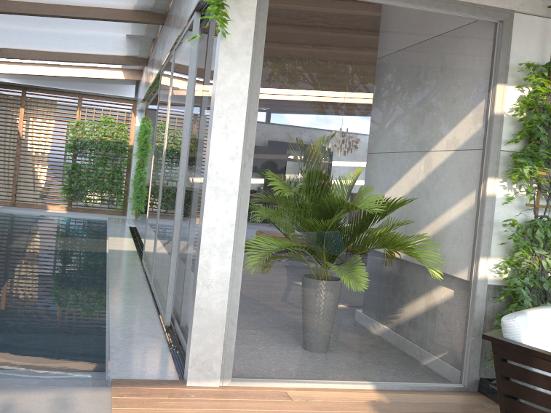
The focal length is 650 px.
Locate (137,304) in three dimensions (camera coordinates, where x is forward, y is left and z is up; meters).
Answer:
(6.38, 1.36, -0.96)

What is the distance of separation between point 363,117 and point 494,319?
5.37 feet

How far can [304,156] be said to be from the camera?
165 inches

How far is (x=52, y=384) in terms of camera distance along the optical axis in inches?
160

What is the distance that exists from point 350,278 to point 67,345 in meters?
2.25

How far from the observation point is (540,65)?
4523mm

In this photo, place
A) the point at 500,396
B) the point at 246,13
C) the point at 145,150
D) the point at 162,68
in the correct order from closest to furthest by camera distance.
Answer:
1. the point at 500,396
2. the point at 246,13
3. the point at 162,68
4. the point at 145,150

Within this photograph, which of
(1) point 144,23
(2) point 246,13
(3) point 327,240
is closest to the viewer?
(2) point 246,13

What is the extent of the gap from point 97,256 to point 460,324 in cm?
650

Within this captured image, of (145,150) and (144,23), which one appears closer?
(144,23)

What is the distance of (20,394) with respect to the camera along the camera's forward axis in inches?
142

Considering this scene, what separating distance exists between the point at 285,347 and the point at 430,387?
1063 mm

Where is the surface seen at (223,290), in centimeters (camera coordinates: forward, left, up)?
(406, 33, -52)

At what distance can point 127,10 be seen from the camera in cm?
906

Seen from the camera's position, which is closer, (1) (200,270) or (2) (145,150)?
(1) (200,270)

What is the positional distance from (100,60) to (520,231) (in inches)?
411

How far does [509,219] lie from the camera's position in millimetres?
4405

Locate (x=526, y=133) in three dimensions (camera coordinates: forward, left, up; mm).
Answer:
(4404, -1699, 494)

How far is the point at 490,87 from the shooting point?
450cm

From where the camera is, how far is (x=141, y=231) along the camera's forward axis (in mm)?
13283

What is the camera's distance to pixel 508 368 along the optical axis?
10.8 feet

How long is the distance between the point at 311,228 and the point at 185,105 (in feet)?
6.45

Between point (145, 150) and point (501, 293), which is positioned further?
point (145, 150)
